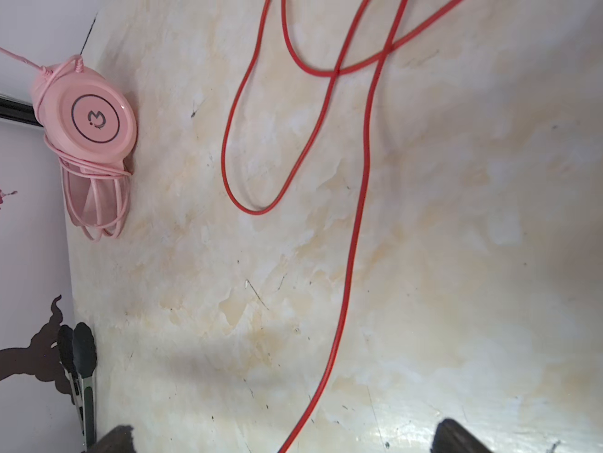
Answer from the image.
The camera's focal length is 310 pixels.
Which way is the pink headphones located at (84, 133), left or right of the gripper jaws?
left
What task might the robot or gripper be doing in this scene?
It may be about to handle the loose cord on the surface, though nothing is being gripped in view and the task isn't certain.
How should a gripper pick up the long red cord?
Pinch it gently and lift slowly so that its loops don't tangle or snag.
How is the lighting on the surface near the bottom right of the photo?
It is bright there, with a glare reflecting off the shiny surface.
